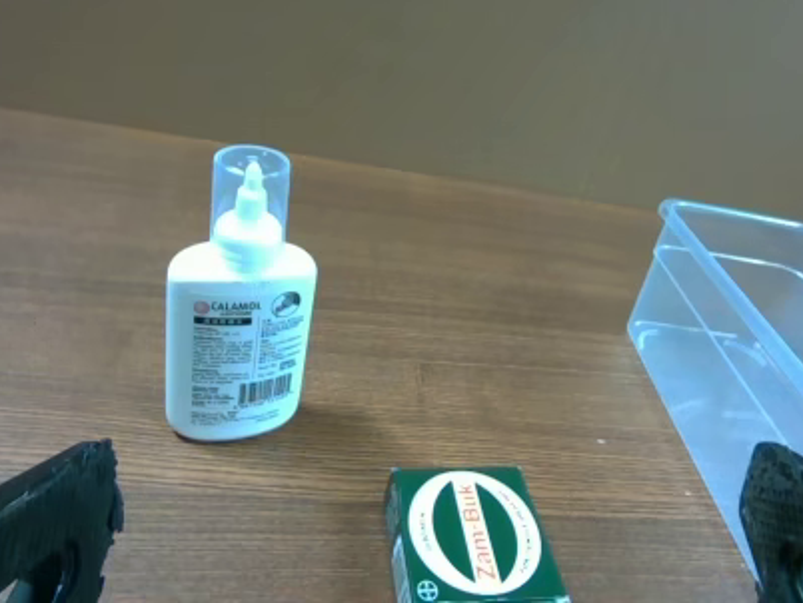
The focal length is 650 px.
State the lateral offset of the green Zam-Buk box at (474, 534) with respect to the gripper tips. Tell me briefly.

Just about 1.7 cm to the right.

After a 20 cm push forward along its pointing axis, is the end effector still shy of the green Zam-Buk box at (474, 534)?

no

